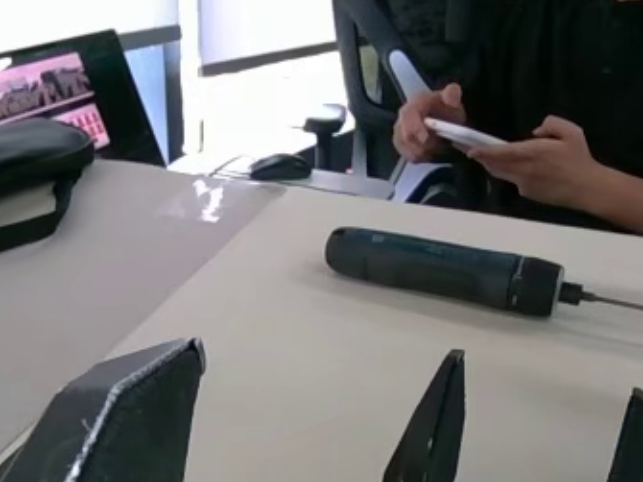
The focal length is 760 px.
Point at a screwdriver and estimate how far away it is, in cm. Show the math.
Position in the image: (503, 281)
Edge pixels: (508, 309), (519, 257)
Apparent size = sqrt((519 - 508)^2 + (309 - 257)^2) = 53 px
Physical size: about 3.7 cm
Distance = focal length * physical size / apparent size = 760 * 3.7 / 53 = 53.1 cm
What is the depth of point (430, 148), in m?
0.887
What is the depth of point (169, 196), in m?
0.686
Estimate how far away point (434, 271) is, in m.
0.536
